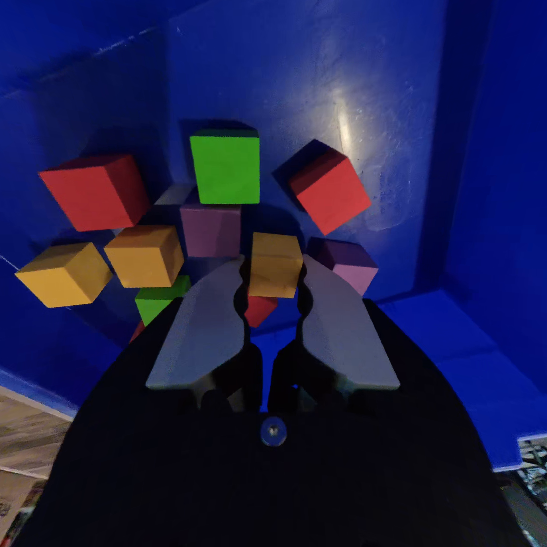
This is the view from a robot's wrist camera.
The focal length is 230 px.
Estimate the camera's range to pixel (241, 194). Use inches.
3.8 inches
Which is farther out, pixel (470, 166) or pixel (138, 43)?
pixel (470, 166)
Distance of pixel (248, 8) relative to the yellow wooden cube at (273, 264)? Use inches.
3.8 inches
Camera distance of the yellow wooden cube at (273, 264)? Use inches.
4.4 inches
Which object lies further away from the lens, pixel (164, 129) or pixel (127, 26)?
pixel (164, 129)
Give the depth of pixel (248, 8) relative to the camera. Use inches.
3.2 inches
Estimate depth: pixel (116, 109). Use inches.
3.8 inches
